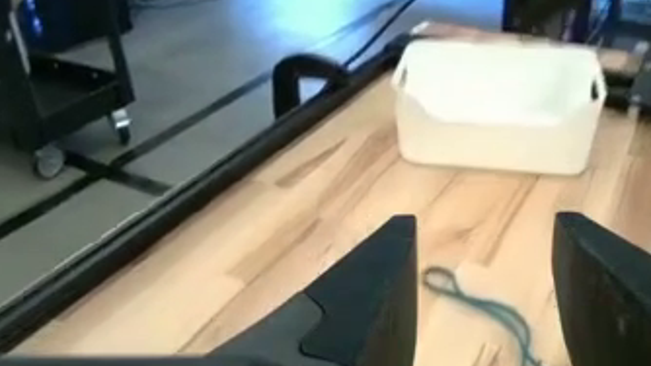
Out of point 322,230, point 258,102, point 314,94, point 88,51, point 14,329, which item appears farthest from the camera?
point 88,51

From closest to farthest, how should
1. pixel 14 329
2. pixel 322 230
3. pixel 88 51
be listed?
pixel 14 329
pixel 322 230
pixel 88 51

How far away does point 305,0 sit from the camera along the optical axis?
390.0 cm

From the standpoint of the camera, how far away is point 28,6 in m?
3.191

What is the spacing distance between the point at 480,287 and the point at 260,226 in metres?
0.189

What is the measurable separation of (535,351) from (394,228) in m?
0.339

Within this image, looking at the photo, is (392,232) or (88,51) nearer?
(392,232)

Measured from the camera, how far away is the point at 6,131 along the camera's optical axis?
7.340 feet

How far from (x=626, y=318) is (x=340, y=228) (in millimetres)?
454

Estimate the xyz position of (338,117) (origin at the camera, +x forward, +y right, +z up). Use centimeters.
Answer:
(69.7, 1.6, 7.2)

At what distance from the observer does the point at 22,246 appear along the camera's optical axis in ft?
6.368

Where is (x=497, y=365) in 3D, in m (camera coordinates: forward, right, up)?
(0.394, 0.109, -0.114)

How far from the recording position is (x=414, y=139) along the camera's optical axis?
0.593m

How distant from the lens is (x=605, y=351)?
0.265ft

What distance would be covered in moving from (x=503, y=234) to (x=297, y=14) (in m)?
3.328

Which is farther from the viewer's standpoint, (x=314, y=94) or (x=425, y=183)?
(x=314, y=94)

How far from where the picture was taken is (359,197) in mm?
564

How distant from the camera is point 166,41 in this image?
3385 millimetres

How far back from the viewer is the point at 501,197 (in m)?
0.546

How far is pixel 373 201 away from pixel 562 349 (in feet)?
0.703

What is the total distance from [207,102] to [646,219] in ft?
7.773

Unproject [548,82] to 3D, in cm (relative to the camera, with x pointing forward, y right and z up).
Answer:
(62.7, 23.2, 10.4)

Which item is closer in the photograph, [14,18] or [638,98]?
[638,98]
